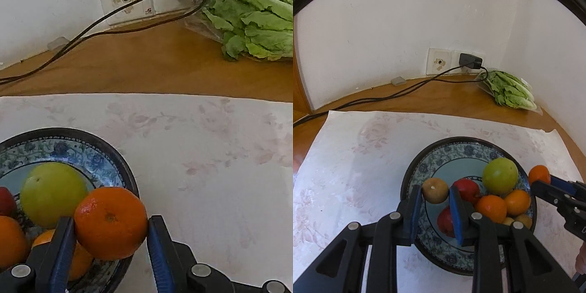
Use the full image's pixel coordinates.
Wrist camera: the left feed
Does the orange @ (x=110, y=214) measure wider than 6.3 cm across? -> no
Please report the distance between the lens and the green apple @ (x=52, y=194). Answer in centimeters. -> About 14.7 cm from the camera.
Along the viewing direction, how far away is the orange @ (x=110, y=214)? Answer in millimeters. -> Close to 110 mm.
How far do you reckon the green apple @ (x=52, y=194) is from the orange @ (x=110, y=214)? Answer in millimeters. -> ~50 mm
